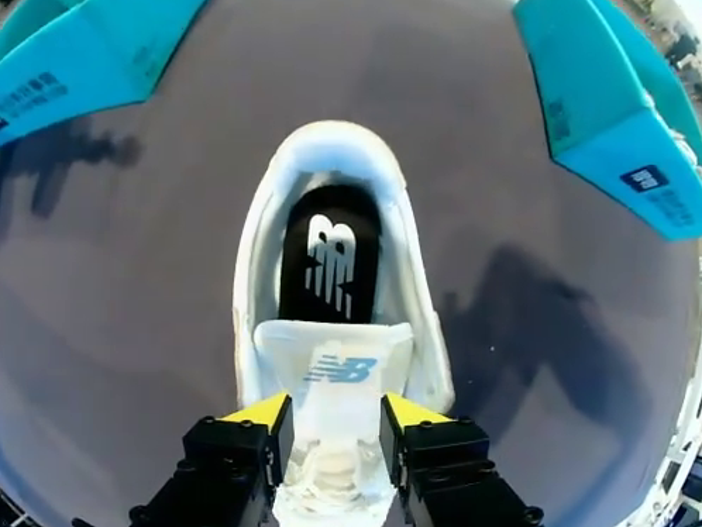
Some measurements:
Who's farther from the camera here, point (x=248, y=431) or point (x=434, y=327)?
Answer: point (x=434, y=327)
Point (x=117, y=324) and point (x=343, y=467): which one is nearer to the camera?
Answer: point (x=343, y=467)
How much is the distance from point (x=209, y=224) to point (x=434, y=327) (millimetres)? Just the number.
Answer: 174
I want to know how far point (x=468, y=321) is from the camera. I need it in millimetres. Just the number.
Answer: 223
